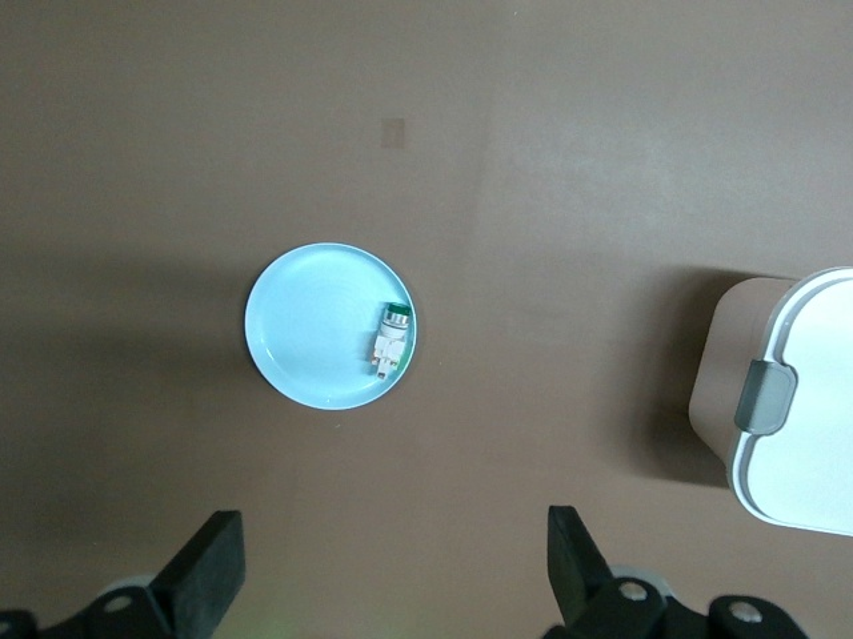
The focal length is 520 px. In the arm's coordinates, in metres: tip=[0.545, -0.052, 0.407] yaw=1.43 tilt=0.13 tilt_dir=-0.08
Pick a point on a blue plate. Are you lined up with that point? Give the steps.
Blue plate: at (317, 300)
Going straight down, the gripper lands at: (418, 298)
Error right in the picture ≈ -0.110 m
Error up in the picture ≈ 0.001 m
Picture right, in the arm's axes = (cos(yaw), sin(yaw)) = (cos(1.43), sin(1.43)) = (0.140, 0.990)
Picture up, in the arm's axes = (-sin(yaw), cos(yaw)) = (-0.990, 0.140)
Move = error right × picture right + error up × picture up = -0.110 × (0.140, 0.990) + 0.001 × (-0.990, 0.140) = (-0.016, -0.109) m
Goal = tip + move = (0.545, -0.052) + (-0.016, -0.109) = (0.529, -0.161) m
Length of the move = √((-0.016)² + (-0.109)²) = 0.110 m
Lined up (within 0.02 m)? 0.110 ≥ 0.02, so no
